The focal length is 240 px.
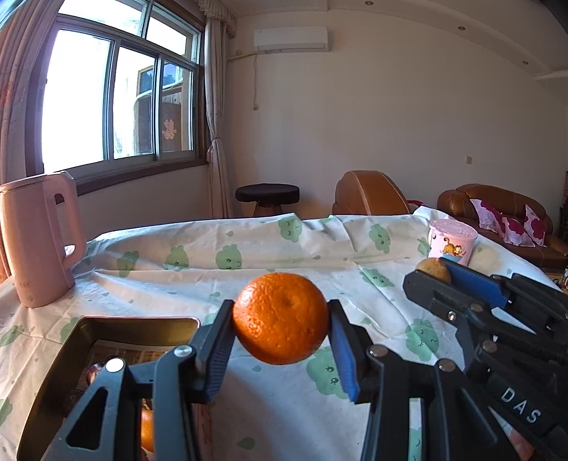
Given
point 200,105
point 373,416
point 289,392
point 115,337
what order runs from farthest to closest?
1. point 200,105
2. point 115,337
3. point 289,392
4. point 373,416

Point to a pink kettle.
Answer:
[39, 240]

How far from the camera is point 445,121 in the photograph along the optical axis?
1.986m

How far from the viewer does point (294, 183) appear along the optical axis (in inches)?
98.99

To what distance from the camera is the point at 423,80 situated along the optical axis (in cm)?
188.7

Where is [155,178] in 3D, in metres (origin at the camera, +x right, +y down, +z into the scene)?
(-0.921, -0.391, 1.511)

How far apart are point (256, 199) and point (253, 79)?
1401 millimetres

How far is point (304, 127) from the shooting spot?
2314 mm

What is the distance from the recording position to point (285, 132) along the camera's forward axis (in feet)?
7.750

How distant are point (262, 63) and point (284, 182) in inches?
55.42

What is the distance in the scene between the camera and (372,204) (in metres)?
1.260

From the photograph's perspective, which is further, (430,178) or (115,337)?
(430,178)

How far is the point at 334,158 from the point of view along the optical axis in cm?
237.1

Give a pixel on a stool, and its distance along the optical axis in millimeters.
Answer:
(268,195), 2045 millimeters

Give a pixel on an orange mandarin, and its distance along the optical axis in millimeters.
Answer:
(280, 318), 93 millimeters

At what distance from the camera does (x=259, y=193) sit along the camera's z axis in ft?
6.733

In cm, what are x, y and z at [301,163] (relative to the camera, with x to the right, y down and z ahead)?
(18.5, -70.7, 244.3)

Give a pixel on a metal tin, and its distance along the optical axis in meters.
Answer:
[132,323], 0.192 meters

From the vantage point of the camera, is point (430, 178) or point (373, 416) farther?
point (430, 178)

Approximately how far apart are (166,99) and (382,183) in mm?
1847

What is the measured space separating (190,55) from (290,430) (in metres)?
2.751
